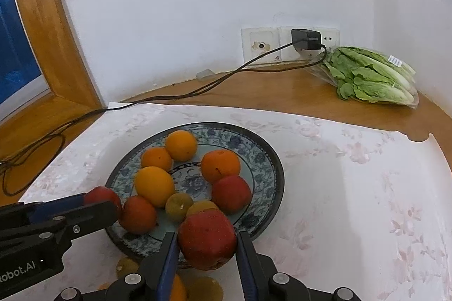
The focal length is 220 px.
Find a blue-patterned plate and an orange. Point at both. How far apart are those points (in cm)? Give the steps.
Blue-patterned plate: pixel (261, 167), depth ≈ 20.4 cm
Orange: pixel (181, 145), depth ≈ 21.6 cm
Offset across the image ≈ 8.1 cm
Depth offset = 21.6 - 20.4 = 1.2 cm
Distance = √(offset across the image² + depth offset²) = √(8.1² + 1.2²) = 8.2 cm
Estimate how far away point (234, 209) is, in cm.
16.6
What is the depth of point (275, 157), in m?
0.196
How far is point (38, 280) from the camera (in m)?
0.067
